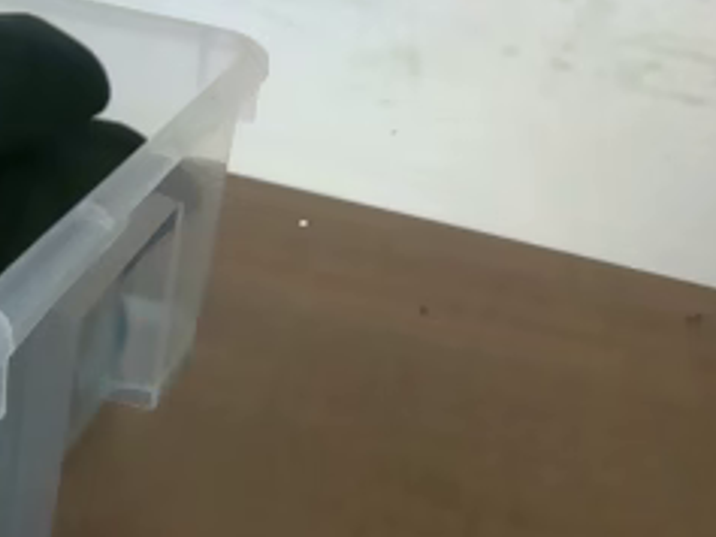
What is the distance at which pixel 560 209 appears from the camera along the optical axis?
62.2cm

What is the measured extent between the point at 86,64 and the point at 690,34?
1.210 feet

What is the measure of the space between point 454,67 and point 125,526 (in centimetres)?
35.5

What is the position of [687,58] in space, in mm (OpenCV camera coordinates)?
(192, -121, 563)

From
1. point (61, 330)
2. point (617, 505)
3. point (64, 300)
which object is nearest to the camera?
point (64, 300)

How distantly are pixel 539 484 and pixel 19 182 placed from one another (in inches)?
9.50

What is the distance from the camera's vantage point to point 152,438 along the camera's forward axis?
398mm

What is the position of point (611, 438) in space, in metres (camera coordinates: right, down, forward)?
(0.119, 0.080, 0.449)

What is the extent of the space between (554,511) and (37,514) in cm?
20.2

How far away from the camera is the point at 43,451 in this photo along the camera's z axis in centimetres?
28.7

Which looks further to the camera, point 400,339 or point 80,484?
point 400,339

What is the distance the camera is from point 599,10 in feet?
1.851

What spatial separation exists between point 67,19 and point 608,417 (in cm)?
30.3

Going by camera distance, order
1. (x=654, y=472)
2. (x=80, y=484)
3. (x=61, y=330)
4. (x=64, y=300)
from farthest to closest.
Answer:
(x=654, y=472) → (x=80, y=484) → (x=61, y=330) → (x=64, y=300)

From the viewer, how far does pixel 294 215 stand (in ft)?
2.014

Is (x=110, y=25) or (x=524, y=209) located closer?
(x=110, y=25)

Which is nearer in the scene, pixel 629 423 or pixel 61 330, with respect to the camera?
pixel 61 330

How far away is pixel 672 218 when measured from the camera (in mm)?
607

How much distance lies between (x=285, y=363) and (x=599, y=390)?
0.159 m

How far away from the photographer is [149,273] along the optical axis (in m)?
0.376

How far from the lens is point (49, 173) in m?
0.299

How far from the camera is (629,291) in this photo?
0.595 metres

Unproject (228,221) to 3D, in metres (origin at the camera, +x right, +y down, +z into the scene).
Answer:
(-0.075, -0.027, 0.589)
